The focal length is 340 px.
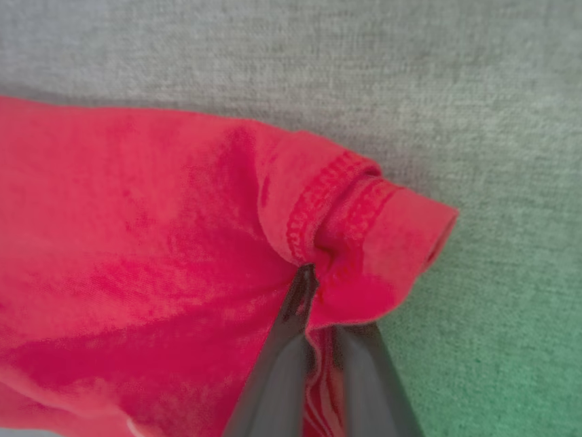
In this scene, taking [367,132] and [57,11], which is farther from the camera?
[57,11]

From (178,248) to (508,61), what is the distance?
9.4 centimetres

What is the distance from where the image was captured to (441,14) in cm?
6.7

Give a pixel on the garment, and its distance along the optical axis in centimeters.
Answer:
(91, 240), 11.0 centimeters

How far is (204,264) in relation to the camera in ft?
0.323

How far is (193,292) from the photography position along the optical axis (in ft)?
0.338

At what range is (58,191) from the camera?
0.108m

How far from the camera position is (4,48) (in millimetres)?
114

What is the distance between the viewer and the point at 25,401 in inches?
5.65

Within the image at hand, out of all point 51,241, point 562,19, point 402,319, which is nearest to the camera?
point 562,19

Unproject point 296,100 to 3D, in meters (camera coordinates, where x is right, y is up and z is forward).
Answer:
(0.001, 0.029, 0.081)

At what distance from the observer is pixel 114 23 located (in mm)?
96

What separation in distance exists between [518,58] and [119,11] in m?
0.103

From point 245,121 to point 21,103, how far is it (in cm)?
8.2

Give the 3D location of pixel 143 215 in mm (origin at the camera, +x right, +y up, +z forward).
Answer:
(-42, 1, 99)

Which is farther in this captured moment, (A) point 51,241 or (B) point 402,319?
(A) point 51,241

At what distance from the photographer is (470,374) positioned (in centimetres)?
8.0

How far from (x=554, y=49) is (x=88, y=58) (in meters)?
0.121
